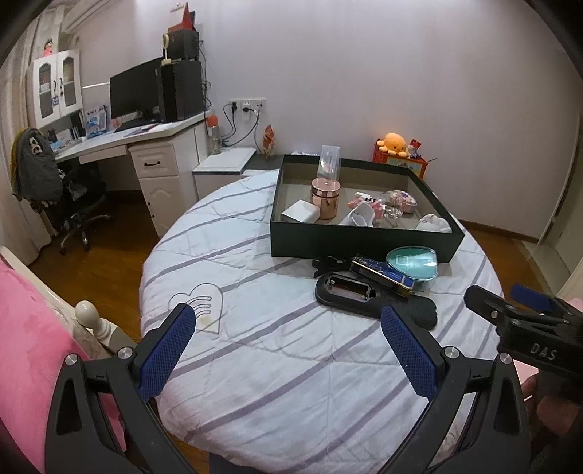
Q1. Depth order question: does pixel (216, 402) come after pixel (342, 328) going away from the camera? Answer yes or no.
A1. No

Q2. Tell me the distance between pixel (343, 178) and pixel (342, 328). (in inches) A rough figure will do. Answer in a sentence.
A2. I get 13 inches.

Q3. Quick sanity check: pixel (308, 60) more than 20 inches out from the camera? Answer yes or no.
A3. Yes

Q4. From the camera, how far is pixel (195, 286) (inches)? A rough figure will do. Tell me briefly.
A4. Around 10 inches.

